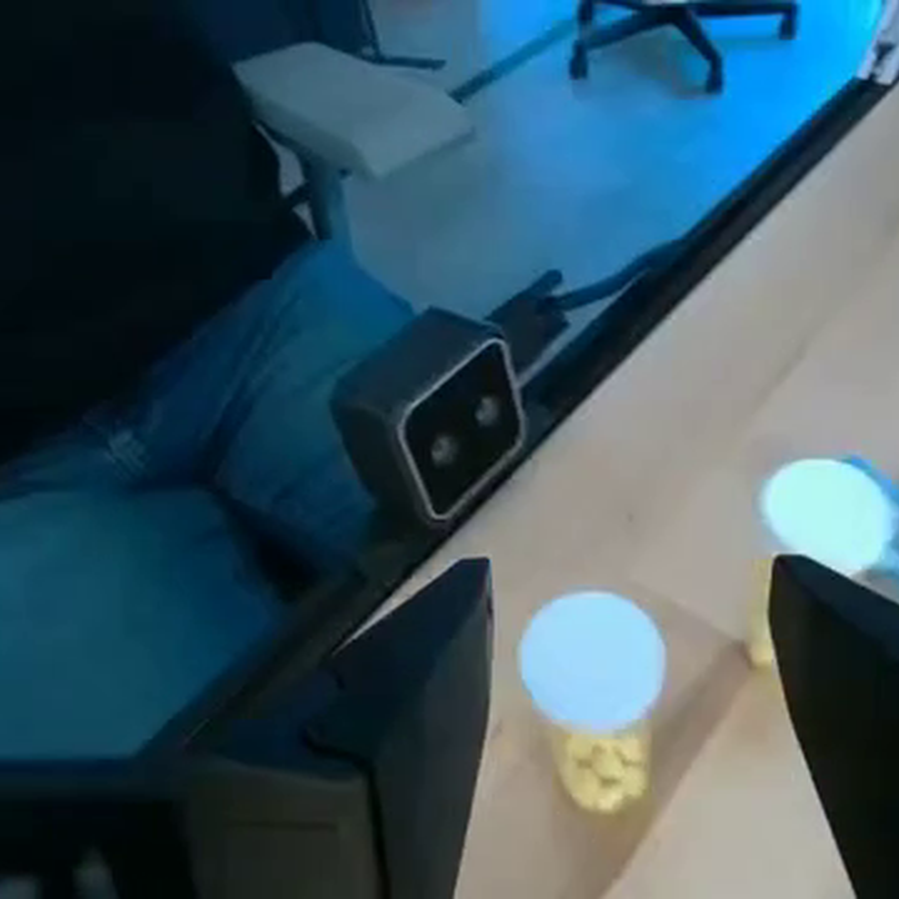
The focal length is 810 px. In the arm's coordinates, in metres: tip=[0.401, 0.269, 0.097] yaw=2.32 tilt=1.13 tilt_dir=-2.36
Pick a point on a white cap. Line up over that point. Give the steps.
White cap: at (593, 653)
Spot straight below the gripper: (648, 849)
Error right in the picture ≈ -0.009 m
Error up in the picture ≈ 0.015 m
Picture right, in the arm's axes = (cos(yaw), sin(yaw)) = (cos(2.32), sin(2.32)) = (-0.681, 0.732)
Picture up, in the arm's axes = (-sin(yaw), cos(yaw)) = (-0.732, -0.681)
Move = error right × picture right + error up × picture up = -0.009 × (-0.681, 0.732) + 0.015 × (-0.732, -0.681) = (-0.005, -0.017) m
Target = tip + move = (0.401, 0.269) + (-0.005, -0.017) = (0.396, 0.252) m
Distance to move = √((-0.005)² + (-0.017)²) = 0.018 m
Lined up before moving (within 0.02 m)? 0.018 < 0.02, so yes
